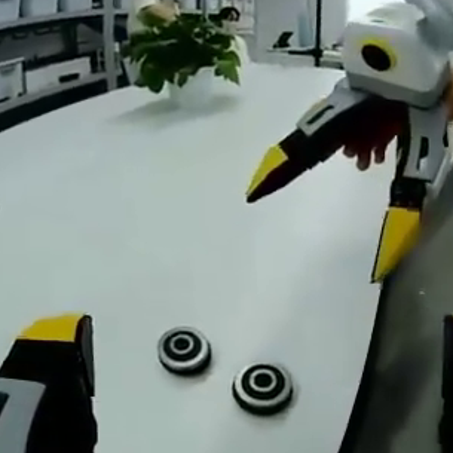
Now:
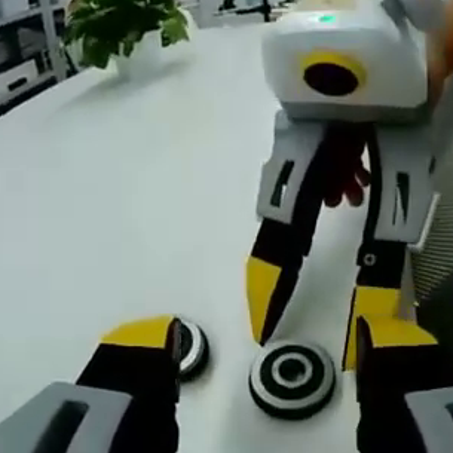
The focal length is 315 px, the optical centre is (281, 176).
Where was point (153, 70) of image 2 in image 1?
[204, 101]
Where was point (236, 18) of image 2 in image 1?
[288, 58]
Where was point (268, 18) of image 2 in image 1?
[318, 62]
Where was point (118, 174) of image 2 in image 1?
[160, 203]
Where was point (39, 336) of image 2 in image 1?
hidden
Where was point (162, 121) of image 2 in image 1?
[204, 160]
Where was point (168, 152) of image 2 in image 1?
[206, 193]
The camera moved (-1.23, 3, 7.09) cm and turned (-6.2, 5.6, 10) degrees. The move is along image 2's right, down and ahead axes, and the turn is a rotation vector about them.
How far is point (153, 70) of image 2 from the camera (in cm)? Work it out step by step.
In image 1: (204, 101)
Lens distortion: too large to triangulate
Estimated depth ~ 80.0 cm
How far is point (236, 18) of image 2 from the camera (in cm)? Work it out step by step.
In image 1: (288, 58)
Lens distortion: too large to triangulate
Estimated depth ~ 186.6 cm
